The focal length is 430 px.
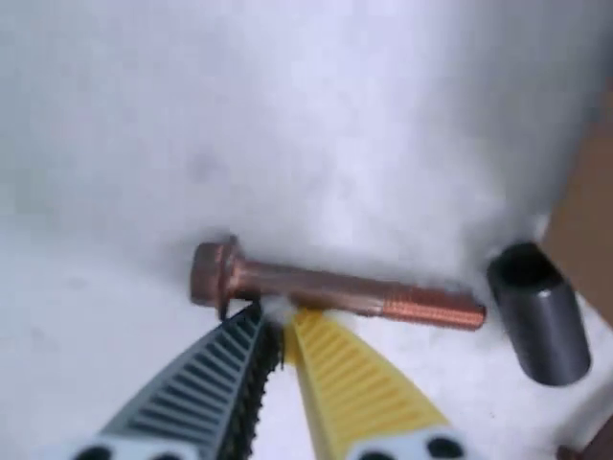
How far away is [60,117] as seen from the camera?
0.341 ft

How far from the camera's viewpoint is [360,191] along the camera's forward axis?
0.366ft

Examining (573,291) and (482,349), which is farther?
(482,349)

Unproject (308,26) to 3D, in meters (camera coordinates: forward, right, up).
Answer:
(0.094, 0.000, 0.044)

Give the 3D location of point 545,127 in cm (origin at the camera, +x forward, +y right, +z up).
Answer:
(10.4, 5.7, 2.4)

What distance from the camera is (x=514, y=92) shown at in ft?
0.327

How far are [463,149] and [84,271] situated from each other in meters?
0.108

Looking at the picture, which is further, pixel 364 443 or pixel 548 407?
pixel 548 407

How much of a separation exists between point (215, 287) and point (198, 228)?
0.017 meters

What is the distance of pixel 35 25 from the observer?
9.4 centimetres

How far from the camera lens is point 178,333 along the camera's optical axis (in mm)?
134

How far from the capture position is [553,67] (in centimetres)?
9.7

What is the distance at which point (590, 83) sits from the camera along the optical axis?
0.324 ft

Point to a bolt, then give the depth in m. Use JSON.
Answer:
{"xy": [325, 288], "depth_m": 0.117}

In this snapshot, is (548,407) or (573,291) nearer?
(573,291)

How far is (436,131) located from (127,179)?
7.8 centimetres

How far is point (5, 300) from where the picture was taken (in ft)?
0.423

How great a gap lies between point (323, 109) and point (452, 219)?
0.045 meters
